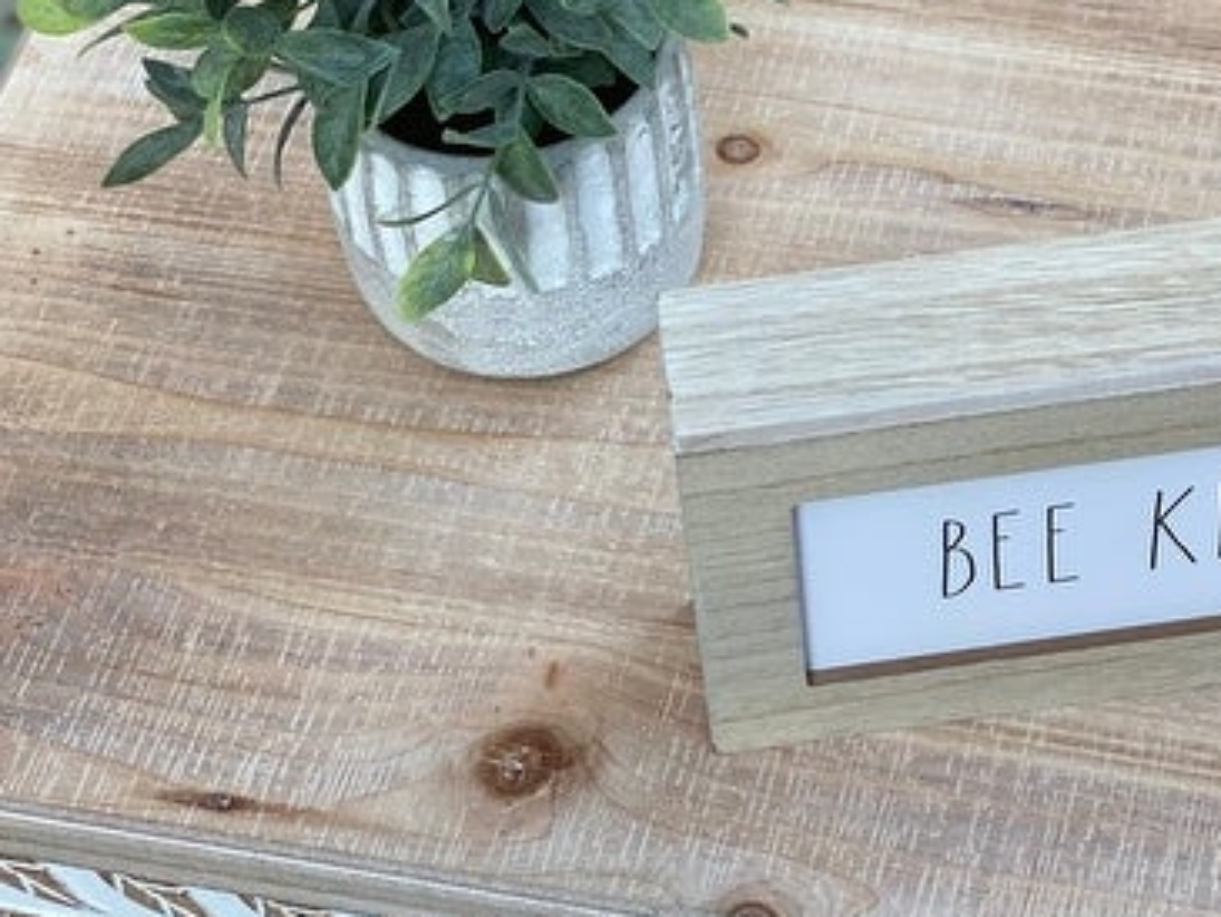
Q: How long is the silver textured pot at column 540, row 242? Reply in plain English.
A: 9.6cm or so.
